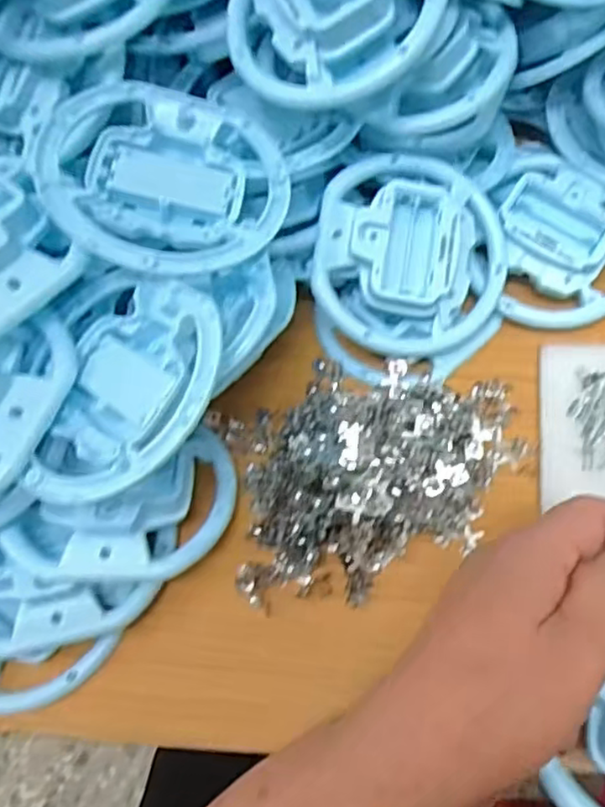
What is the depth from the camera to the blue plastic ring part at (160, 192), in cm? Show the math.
Edges: (36, 178), (289, 178)
Real span across the view ≈ 11.7 cm
Span in pixels = 289 - 36 = 253 px
Focal length ≈ 680 px
Depth = focal length · real span / span in pixels = 680 · 11.7 / 253 = 31.4 cm
